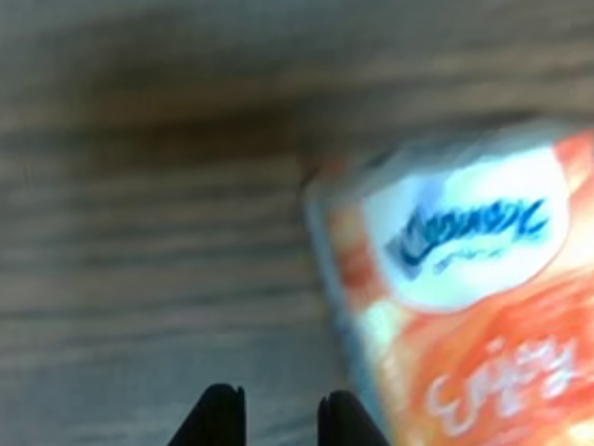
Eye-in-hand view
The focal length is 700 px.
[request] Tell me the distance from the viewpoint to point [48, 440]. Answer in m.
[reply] 0.149 m
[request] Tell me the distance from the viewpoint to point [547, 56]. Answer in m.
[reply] 0.141 m
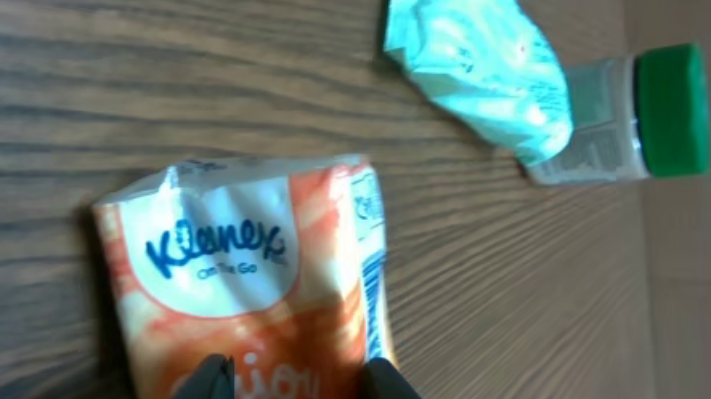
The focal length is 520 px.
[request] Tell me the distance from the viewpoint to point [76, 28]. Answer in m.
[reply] 0.104 m
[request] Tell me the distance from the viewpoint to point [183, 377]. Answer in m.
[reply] 0.098 m
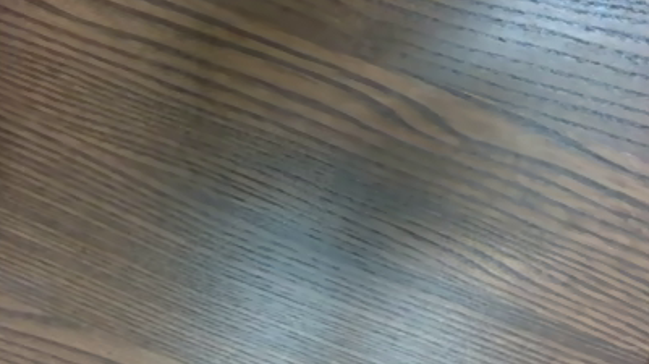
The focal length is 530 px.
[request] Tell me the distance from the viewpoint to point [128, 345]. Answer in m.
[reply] 0.242 m
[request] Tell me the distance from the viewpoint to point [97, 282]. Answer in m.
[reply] 0.233 m
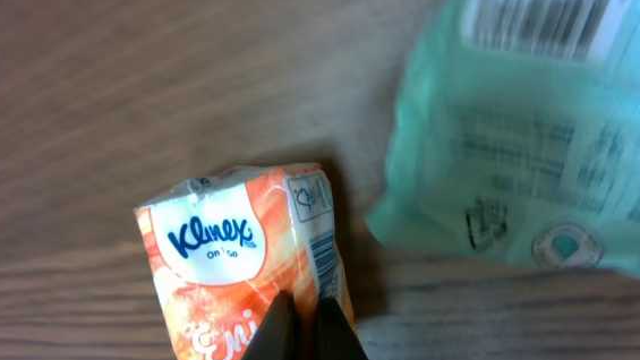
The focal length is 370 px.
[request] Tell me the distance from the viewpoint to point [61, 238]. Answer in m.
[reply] 0.148 m
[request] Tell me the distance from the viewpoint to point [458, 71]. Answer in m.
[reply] 0.085 m
